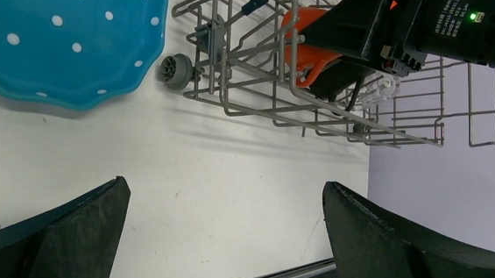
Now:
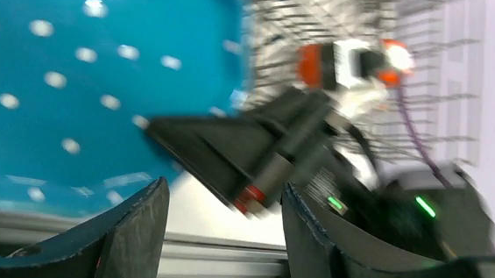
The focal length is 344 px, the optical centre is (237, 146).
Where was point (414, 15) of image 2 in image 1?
out of view
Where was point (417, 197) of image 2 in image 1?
moved
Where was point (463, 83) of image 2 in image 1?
hidden
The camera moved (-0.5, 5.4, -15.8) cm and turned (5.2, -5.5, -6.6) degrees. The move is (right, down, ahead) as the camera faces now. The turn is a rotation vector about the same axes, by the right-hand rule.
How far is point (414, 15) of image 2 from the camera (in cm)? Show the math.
Same point in image 1: out of view, so can't triangulate
Depth ≈ 98.7 cm
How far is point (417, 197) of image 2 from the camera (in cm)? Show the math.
Same point in image 1: it moved, so can't triangulate
Depth ≈ 22.1 cm
